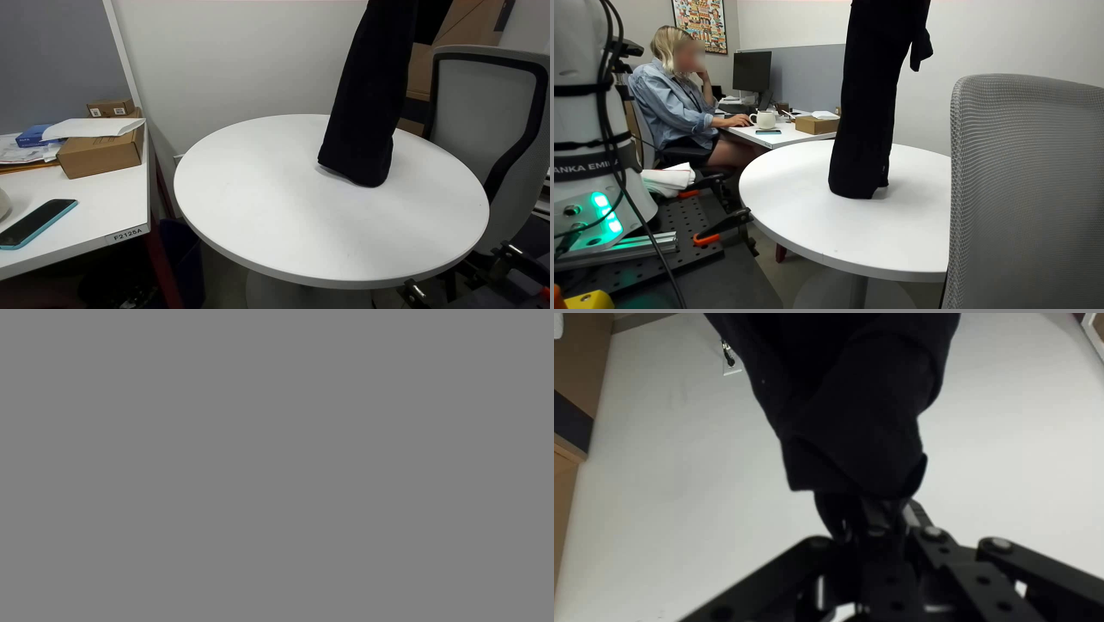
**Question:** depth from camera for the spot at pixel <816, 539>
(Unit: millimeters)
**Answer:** 120 mm

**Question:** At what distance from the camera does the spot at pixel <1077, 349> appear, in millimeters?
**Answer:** 1151 mm

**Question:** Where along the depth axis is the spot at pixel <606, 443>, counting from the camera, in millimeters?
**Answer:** 1406 mm

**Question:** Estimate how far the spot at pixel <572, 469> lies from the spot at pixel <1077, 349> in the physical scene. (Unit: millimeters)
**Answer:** 1624 mm

